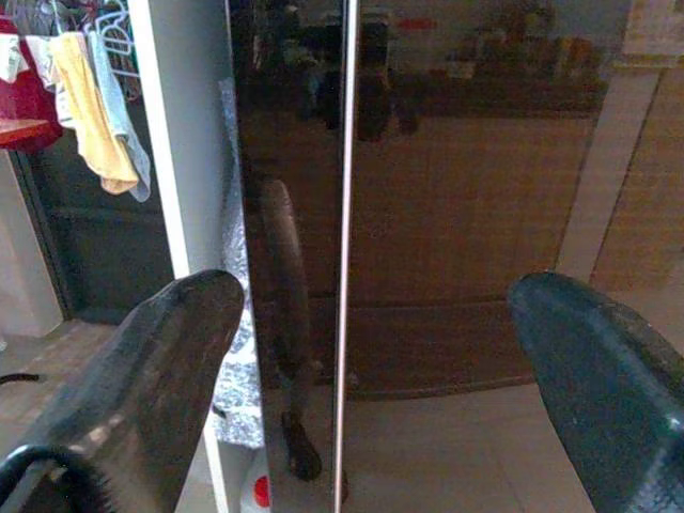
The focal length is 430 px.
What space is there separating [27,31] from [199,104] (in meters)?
0.776

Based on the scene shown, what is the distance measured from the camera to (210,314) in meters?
0.082

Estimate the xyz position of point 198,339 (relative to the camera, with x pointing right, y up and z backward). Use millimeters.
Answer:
(-25, -16, -76)

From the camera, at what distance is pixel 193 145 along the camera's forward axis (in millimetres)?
453

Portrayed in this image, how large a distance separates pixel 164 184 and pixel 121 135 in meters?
0.488

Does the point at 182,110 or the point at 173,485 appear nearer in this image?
the point at 173,485

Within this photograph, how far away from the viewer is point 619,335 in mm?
68

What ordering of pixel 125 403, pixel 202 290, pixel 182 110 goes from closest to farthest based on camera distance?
1. pixel 125 403
2. pixel 202 290
3. pixel 182 110

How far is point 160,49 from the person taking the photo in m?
0.387

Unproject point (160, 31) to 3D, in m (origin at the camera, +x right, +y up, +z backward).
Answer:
(-0.159, 0.192, -0.384)

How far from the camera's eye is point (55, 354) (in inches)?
49.32

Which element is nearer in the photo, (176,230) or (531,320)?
(531,320)

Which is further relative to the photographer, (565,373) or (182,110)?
(182,110)

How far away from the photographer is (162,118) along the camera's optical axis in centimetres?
40.3

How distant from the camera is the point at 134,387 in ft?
0.194

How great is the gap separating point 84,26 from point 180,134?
21.60 inches

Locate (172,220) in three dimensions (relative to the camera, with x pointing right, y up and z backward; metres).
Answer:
(-0.173, 0.029, -0.448)

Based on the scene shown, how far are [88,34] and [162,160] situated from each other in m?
0.540

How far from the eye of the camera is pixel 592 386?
70 millimetres

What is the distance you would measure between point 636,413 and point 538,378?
32mm

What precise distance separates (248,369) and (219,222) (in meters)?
0.172

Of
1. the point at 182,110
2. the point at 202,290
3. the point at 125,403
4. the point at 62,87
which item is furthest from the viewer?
the point at 62,87

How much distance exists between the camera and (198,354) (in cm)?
7.5
